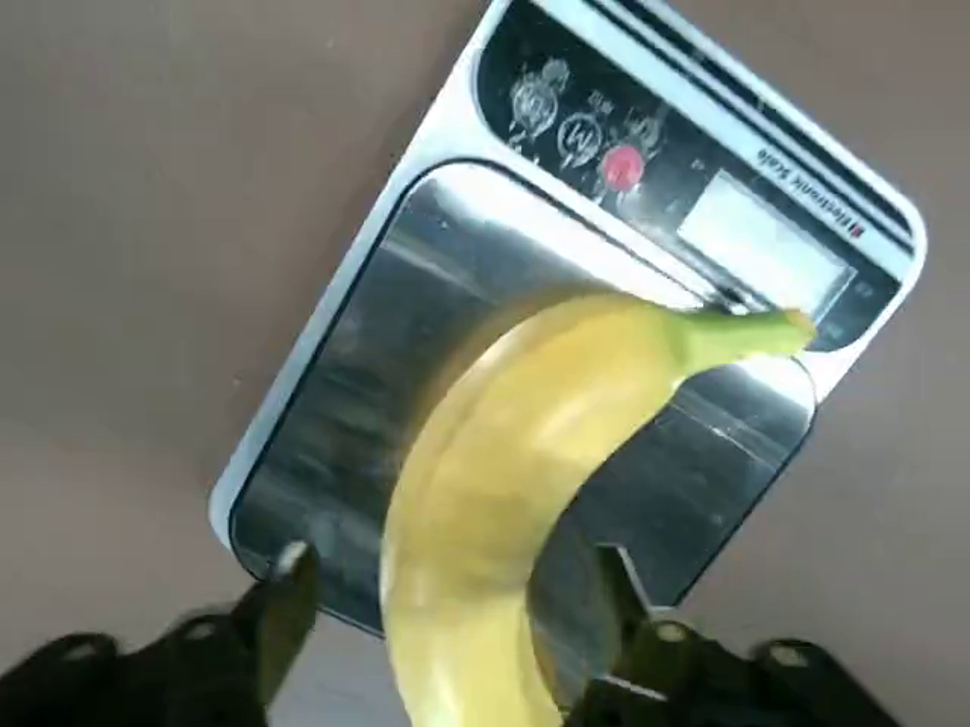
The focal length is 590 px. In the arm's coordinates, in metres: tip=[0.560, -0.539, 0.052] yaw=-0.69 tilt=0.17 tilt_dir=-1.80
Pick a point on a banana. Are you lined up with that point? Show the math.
Banana: pixel (500, 500)
Going straight down, the gripper lands at: (456, 562)
Error right in the picture ≈ 0.012 m
Error up in the picture ≈ 0.019 m
Picture right, in the arm's axes = (cos(yaw), sin(yaw)) = (cos(-0.69), sin(-0.69)) = (0.771, -0.637)
Picture up, in the arm's axes = (-sin(yaw), cos(yaw)) = (0.637, 0.771)
Move = error right × picture right + error up × picture up = 0.012 × (0.771, -0.637) + 0.019 × (0.637, 0.771) = (0.021, 0.007) m
New position = tip + move = (0.560, -0.539) + (0.021, 0.007) = (0.581, -0.532) m
Length of the move = √(0.021² + 0.007²) = 0.022 m
Lined up (within 0.02 m)? 0.022 ≥ 0.02, so no
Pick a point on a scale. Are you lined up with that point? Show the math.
Scale: pixel (379, 379)
Going straight down, the gripper lands at: (456, 562)
Error right in the picture ≈ -0.022 m
Error up in the picture ≈ 0.041 m
Picture right, in the arm's axes = (cos(yaw), sin(yaw)) = (cos(-0.69), sin(-0.69)) = (0.771, -0.637)
Picture up, in the arm's axes = (-sin(yaw), cos(yaw)) = (0.637, 0.771)
Move = error right × picture right + error up × picture up = -0.022 × (0.771, -0.637) + 0.041 × (0.637, 0.771) = (0.009, 0.046) m
New position = tip + move = (0.560, -0.539) + (0.009, 0.046) = (0.569, -0.493) m
Length of the move = √(0.009² + 0.046²) = 0.047 m
Lined up (within 0.02 m)? 0.047 ≥ 0.02, so no
